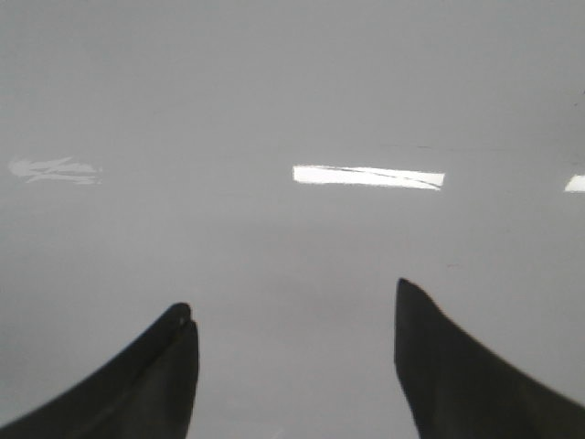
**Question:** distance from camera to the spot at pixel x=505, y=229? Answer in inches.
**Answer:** About 14.7 inches.

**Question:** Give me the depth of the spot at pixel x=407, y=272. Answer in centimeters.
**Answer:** About 38.4 centimeters.

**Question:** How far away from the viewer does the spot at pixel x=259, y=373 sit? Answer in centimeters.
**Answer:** About 39.9 centimeters.

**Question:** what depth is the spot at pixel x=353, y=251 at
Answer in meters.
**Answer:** About 0.388 meters.

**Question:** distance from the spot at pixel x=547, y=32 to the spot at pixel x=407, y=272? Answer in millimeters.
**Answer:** About 223 millimeters.

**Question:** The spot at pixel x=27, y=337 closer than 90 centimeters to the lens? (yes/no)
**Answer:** Yes.

